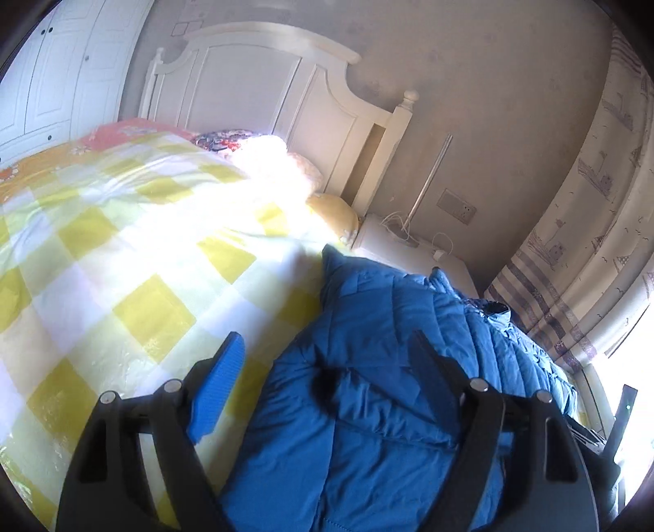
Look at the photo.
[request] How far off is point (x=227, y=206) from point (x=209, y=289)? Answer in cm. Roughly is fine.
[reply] It's about 12cm.
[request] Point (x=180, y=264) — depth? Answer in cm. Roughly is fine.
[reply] Somewhere near 21cm.
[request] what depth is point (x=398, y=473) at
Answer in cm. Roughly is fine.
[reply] Looks like 14cm.
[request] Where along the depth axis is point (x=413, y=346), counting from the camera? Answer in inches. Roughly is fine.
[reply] It's 4in away.
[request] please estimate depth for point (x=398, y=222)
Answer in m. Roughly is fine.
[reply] 1.04m or so.
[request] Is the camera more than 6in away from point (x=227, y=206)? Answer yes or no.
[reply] Yes.
